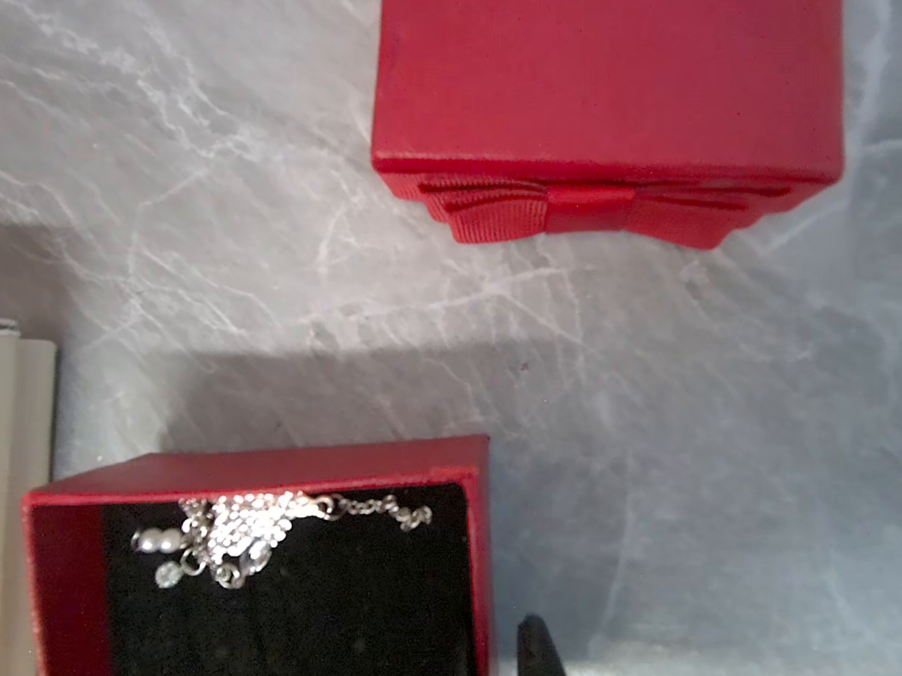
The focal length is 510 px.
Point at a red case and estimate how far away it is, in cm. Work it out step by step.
Pixel: (610, 82)
Edge pixels: (378, 83), (842, 83)
Apparent span = 842 − 378 = 464 px
Physical span ≈ 8.2 cm
Distance from the camera = focal length × physical span ÷ apparent span = 510 × 8.2 ÷ 464 = 9.0 cm
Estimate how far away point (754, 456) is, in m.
0.112
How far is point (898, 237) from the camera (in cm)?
10.8
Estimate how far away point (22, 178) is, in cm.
12.1
